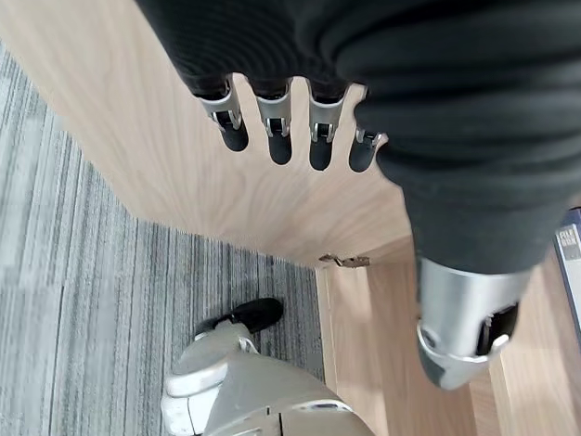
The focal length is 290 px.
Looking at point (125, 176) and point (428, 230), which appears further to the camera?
point (125, 176)

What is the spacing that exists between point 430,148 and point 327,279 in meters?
0.619

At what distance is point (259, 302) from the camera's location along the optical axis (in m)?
0.641

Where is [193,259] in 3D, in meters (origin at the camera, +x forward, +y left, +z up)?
(0.647, 0.215, -0.092)

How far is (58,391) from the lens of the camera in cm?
51.4

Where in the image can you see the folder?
[576,266]

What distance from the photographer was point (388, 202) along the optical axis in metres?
0.322

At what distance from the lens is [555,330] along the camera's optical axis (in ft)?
1.029

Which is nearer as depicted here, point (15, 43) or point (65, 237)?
point (15, 43)

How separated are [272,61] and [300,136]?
177 mm

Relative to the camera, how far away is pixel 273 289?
2.217 feet

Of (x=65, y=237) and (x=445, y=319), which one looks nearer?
(x=445, y=319)

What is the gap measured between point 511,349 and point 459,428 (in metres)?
0.491

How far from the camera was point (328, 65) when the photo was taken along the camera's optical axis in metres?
0.068

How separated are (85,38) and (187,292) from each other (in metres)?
0.508

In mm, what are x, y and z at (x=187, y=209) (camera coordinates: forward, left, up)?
(498, 174, 14)

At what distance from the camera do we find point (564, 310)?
0.317 metres

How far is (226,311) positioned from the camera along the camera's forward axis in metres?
0.635
